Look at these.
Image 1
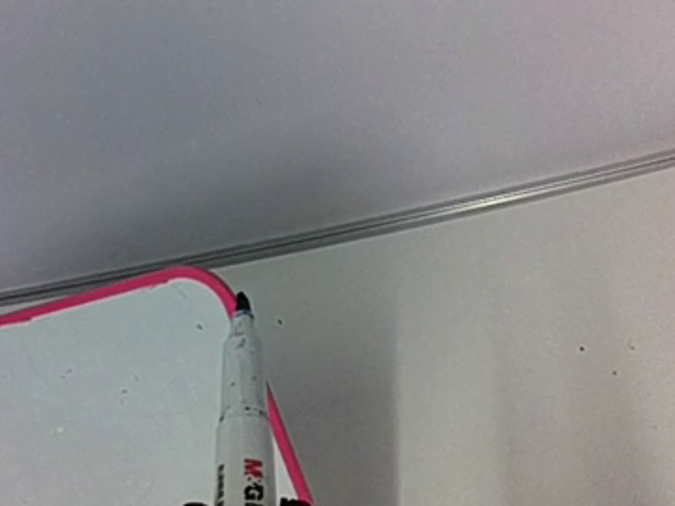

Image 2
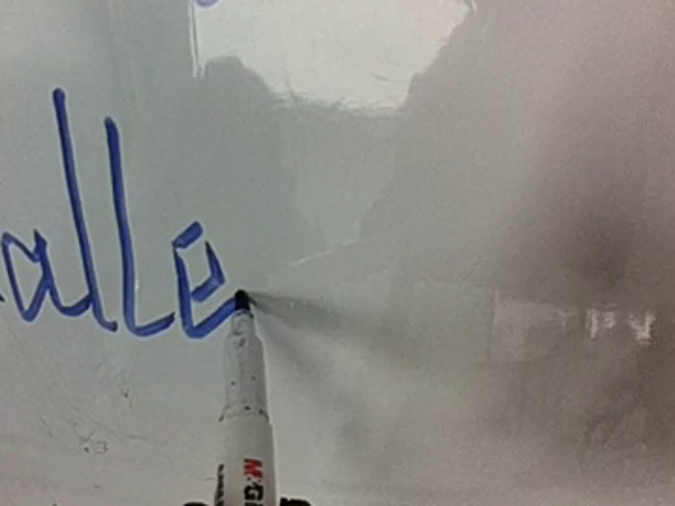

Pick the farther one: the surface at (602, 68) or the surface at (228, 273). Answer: the surface at (228, 273)
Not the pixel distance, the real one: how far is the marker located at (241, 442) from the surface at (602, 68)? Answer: 0.089 metres
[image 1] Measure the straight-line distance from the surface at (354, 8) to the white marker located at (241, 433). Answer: 0.530 metres
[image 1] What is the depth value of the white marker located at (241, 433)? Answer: 0.110 metres
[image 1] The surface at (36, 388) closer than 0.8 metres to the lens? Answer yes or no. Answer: yes
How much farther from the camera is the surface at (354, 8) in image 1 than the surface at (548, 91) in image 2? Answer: 0.466 metres
